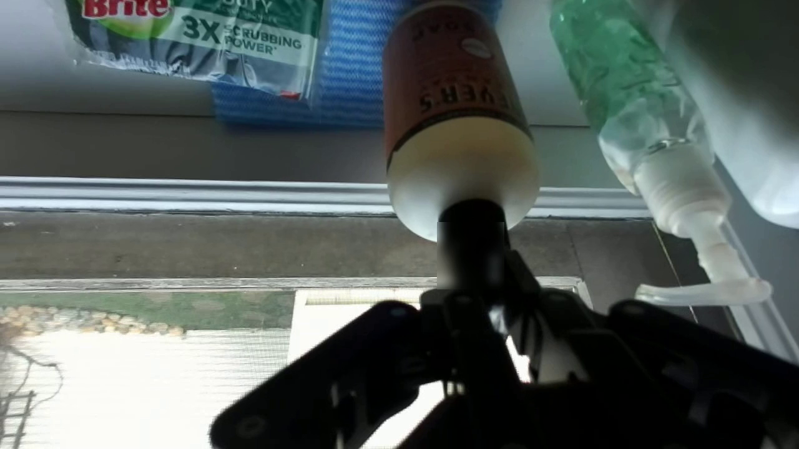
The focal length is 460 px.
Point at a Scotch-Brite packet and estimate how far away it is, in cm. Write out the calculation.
Position in the image: (242, 42)
Edge pixels: (83, 49), (316, 49)
Size in pixels = 316 - 83 = 233 px
Physical size ≈ 11.9 cm
Distance = focal length × physical size / size in pixels = 460 × 11.9 / 233 = 23.5 cm
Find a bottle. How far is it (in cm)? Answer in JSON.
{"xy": [637, 101], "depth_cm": 19.4}
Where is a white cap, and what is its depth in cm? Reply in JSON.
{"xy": [678, 183], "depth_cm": 18.2}
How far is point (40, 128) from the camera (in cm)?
29.0
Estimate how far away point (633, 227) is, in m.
0.358
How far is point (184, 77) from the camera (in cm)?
24.8
